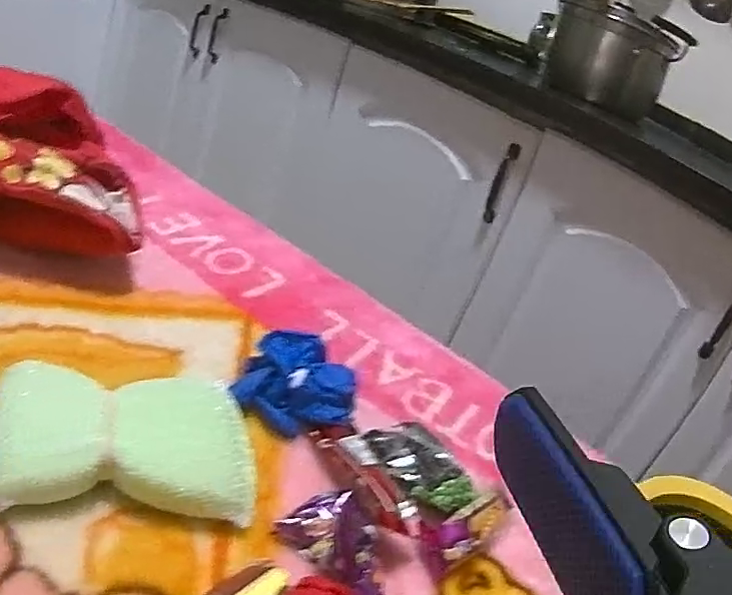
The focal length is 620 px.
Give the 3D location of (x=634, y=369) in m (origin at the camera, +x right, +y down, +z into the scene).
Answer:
(0.395, 0.109, 0.838)

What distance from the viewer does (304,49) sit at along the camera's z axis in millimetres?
1098

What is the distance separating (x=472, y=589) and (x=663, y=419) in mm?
638

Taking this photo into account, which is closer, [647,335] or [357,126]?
[647,335]

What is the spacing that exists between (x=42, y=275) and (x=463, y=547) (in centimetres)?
32.1

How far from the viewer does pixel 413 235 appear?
3.400ft

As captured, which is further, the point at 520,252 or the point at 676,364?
the point at 520,252

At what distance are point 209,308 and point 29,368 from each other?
0.17 metres

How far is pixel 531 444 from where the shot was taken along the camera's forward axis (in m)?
0.11

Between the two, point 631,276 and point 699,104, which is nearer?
point 631,276

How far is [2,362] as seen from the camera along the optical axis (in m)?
0.30

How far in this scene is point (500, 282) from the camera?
0.95m

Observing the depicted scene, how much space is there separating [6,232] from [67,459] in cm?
22.4

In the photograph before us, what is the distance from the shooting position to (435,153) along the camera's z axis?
980 millimetres

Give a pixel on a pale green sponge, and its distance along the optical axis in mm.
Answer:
(114, 435), 262 mm

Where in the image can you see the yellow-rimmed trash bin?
(704,506)

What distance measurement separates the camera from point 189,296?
433 mm

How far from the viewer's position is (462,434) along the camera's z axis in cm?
41.6

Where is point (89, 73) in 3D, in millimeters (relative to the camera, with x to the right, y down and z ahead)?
(-749, -619, 1498)

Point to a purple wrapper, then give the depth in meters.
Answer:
[337, 537], 0.267 meters

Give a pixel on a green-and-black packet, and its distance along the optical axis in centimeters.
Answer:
[419, 466], 35.1 centimeters
